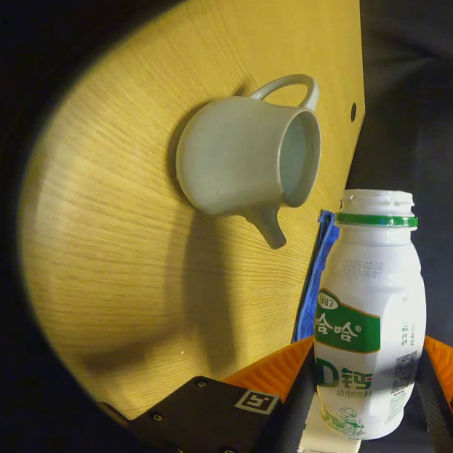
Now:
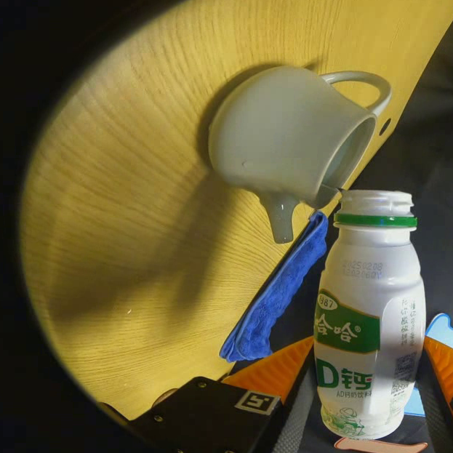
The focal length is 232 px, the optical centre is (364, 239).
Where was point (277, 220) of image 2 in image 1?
[266, 230]
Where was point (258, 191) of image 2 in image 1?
[241, 212]
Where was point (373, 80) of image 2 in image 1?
[298, 79]
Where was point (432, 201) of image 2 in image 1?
[428, 161]
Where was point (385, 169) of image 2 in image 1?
[373, 148]
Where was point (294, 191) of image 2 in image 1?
[268, 202]
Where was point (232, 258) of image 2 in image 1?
[261, 276]
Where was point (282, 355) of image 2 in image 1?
on the gripper
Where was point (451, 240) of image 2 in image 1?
out of view
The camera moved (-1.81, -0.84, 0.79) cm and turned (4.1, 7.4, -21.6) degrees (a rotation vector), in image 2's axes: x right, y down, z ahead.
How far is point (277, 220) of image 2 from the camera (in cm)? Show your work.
In image 1: (266, 230)
Lens distortion: too large to triangulate
Depth by eye ≈ 8.9 cm
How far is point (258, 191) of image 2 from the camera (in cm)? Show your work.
In image 1: (241, 212)
Lens distortion: too large to triangulate
Depth by eye ≈ 8.2 cm
